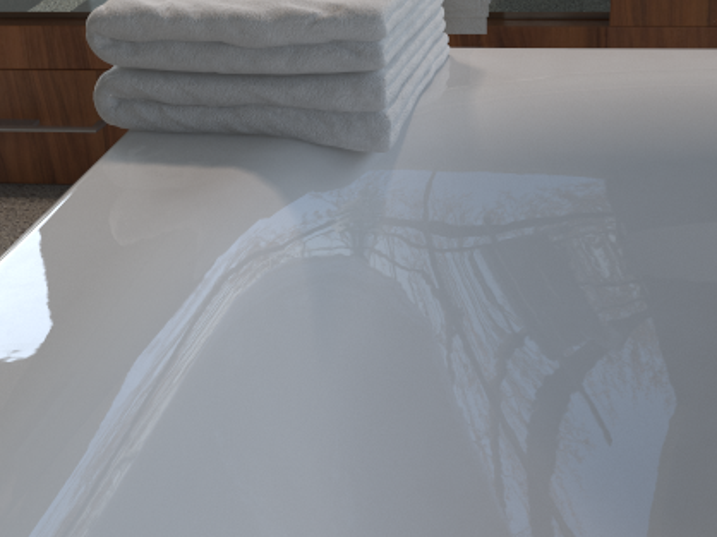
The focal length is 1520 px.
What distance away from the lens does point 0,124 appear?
9.16ft

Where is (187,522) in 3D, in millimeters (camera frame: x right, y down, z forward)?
(-119, 177, 1058)

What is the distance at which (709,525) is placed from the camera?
5.01 ft

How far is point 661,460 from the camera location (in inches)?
60.9

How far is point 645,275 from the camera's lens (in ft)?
5.12

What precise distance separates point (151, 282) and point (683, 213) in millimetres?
615

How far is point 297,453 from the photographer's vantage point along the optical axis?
1.27 m

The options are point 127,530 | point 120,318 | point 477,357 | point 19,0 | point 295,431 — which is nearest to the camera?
point 127,530

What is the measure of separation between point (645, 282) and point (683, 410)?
0.45 ft

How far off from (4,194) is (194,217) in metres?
1.62

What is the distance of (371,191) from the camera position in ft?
4.81

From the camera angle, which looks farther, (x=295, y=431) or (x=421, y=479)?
(x=421, y=479)

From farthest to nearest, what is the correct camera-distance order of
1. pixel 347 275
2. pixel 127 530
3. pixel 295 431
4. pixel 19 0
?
1. pixel 19 0
2. pixel 347 275
3. pixel 295 431
4. pixel 127 530

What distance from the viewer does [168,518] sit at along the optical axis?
1.03m

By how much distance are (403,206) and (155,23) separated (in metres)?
0.30

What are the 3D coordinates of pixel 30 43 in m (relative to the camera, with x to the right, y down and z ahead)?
(-0.59, -0.41, 2.75)

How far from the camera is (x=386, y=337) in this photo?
1.44 meters

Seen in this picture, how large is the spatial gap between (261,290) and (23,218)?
151 centimetres

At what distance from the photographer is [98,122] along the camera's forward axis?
277cm

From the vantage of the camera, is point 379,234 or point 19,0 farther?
point 19,0

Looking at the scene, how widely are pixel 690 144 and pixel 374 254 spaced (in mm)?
354

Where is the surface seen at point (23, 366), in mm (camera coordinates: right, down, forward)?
(-231, 67, 1047)

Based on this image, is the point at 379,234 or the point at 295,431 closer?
the point at 295,431
